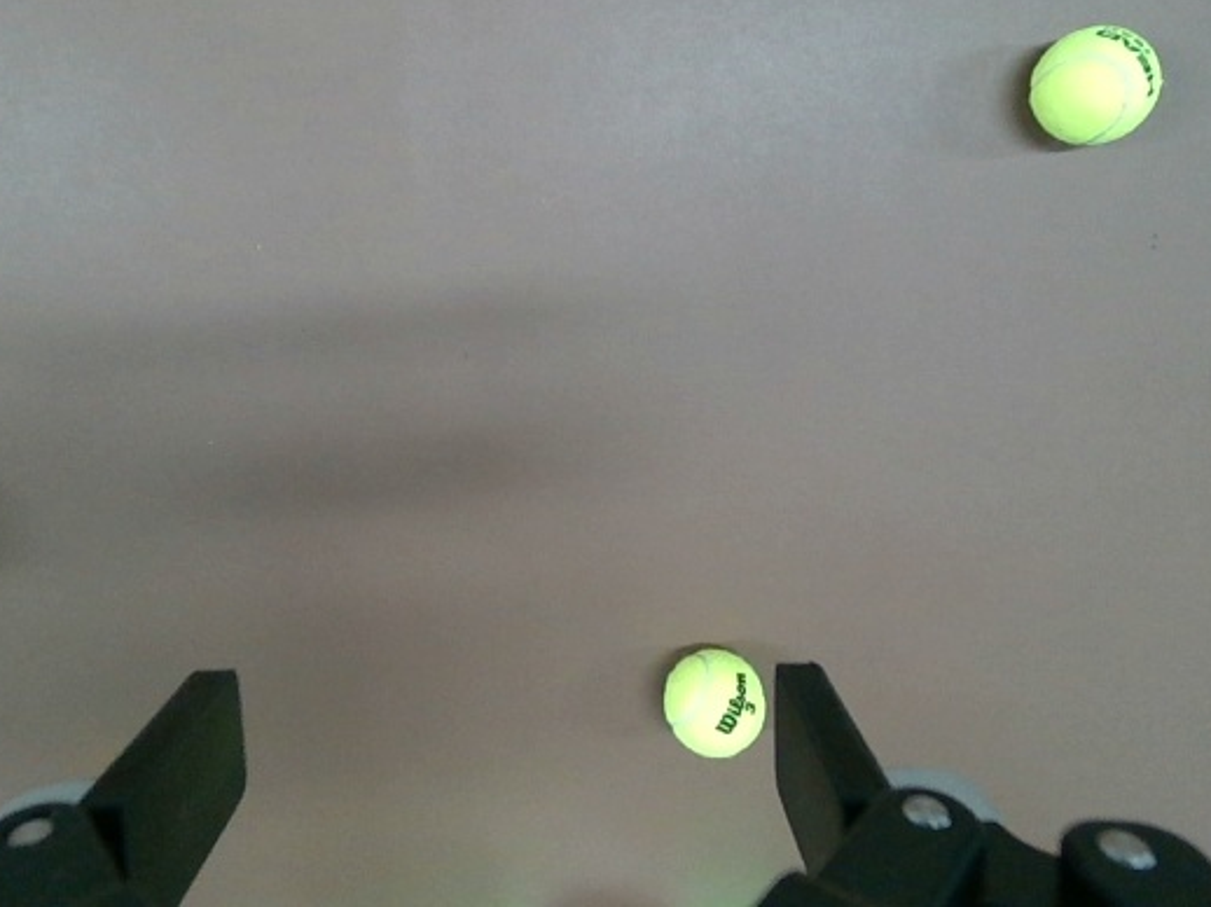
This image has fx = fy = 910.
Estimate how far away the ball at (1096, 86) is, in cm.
51.3
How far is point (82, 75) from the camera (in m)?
0.586
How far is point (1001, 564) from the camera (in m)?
0.622
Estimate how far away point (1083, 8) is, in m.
0.548
